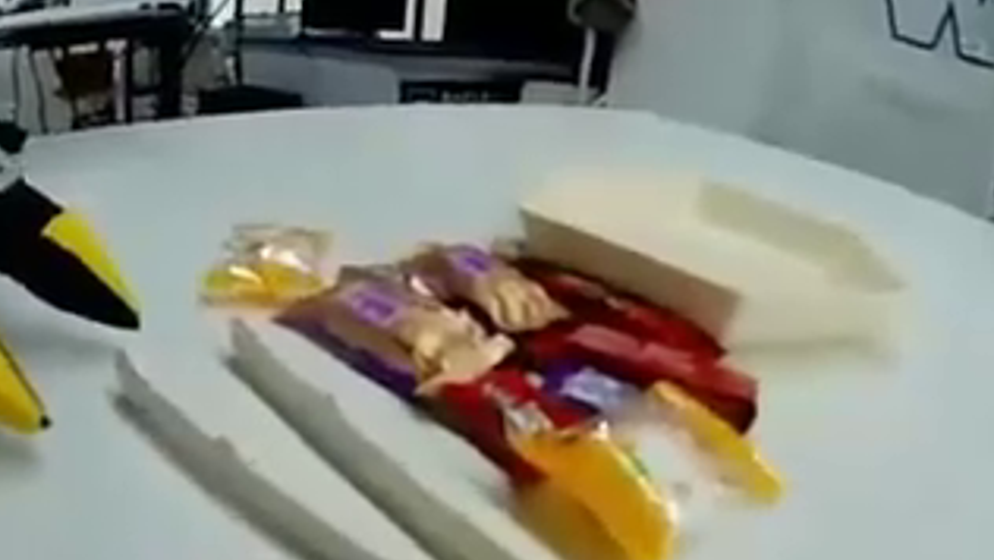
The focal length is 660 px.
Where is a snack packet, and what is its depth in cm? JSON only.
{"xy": [272, 265], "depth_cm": 26.6}
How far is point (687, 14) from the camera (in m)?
2.39
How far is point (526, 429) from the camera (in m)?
0.18
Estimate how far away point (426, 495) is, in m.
0.15
